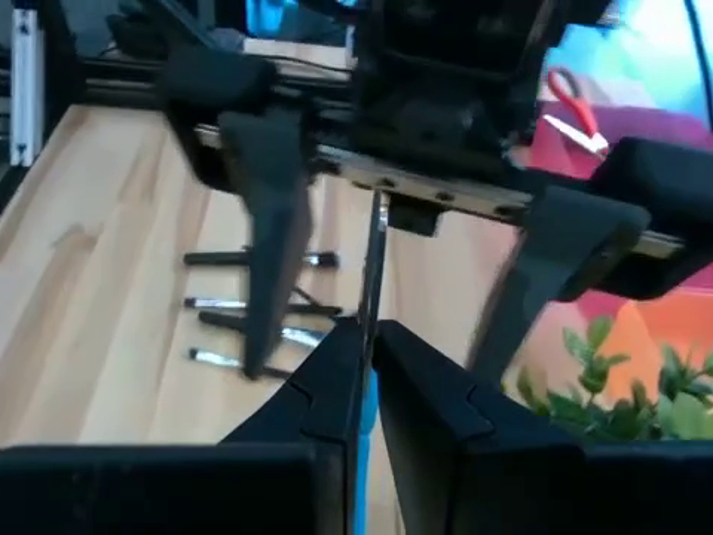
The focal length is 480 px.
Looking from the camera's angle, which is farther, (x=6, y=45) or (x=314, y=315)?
(x=6, y=45)

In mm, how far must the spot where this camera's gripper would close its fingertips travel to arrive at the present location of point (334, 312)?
307

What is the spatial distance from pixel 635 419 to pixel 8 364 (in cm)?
41.7

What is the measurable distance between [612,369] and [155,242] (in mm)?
376

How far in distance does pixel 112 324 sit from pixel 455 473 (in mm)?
384

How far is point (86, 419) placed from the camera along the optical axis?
1.096 ft

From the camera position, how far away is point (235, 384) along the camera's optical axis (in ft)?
1.204

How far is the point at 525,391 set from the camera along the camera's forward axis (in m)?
0.306

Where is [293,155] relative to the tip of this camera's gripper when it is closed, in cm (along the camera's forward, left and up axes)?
(3.9, 2.4, 5.2)

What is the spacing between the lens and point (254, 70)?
0.156m

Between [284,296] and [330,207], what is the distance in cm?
35.3

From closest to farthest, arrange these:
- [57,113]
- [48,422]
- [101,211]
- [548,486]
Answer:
[548,486] < [48,422] < [101,211] < [57,113]

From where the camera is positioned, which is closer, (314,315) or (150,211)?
(314,315)

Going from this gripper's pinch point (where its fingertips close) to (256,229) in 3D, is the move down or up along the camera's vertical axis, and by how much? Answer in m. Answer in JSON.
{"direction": "up", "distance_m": 0.030}

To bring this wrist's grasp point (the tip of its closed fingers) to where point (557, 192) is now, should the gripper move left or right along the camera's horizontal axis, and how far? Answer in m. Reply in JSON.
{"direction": "right", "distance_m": 0.051}

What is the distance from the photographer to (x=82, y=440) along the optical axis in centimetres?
32.5

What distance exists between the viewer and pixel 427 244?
0.484 m

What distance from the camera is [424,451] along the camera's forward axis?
0.073 meters

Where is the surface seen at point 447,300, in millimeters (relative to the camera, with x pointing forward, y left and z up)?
(444, -82, -30)

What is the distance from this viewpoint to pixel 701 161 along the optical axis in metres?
0.141

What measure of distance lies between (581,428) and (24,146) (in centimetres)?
54.8

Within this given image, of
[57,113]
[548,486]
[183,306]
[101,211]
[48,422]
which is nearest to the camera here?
[548,486]

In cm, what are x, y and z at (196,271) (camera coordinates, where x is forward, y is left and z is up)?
(42.5, 14.2, -0.3)

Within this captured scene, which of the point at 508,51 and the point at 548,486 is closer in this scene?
the point at 548,486

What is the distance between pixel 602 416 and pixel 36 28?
58.9 cm

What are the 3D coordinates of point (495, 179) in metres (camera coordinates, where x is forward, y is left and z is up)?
(0.165, -0.046, 0.030)

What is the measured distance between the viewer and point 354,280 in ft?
1.456
